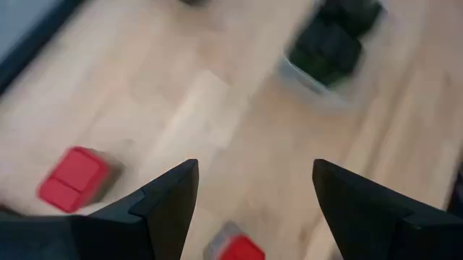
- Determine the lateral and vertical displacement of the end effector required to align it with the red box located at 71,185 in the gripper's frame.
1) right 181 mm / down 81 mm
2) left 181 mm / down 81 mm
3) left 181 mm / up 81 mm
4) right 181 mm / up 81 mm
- 2)
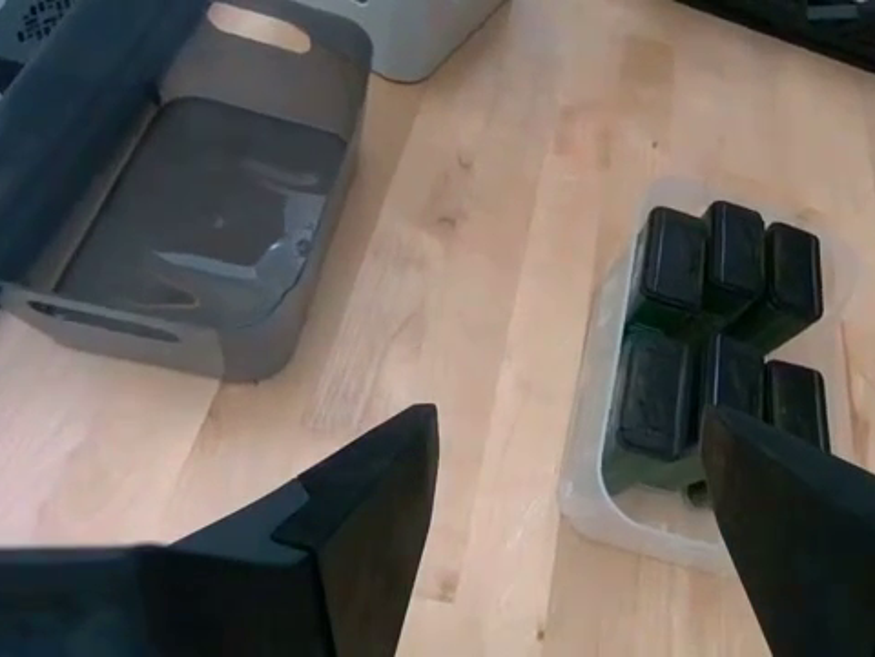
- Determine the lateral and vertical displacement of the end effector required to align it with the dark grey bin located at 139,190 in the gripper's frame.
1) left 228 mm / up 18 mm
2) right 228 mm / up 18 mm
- 1)
